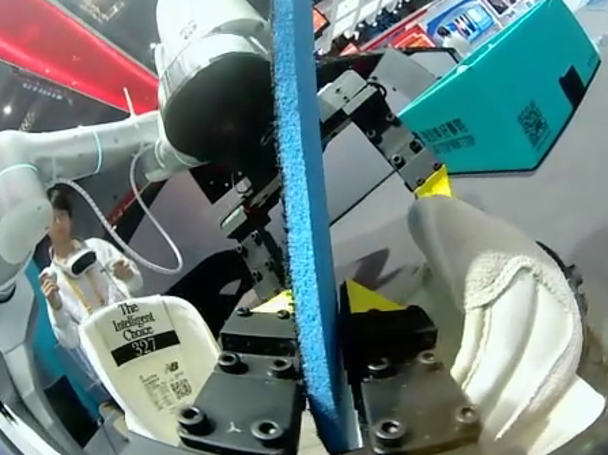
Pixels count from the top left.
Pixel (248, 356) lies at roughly 7.6 centimeters from the camera.
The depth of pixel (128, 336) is 11.5 centimeters.
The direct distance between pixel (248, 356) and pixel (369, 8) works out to 818.8 centimeters.
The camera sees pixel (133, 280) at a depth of 116.3 centimeters.
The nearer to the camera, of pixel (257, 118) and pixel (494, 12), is pixel (257, 118).
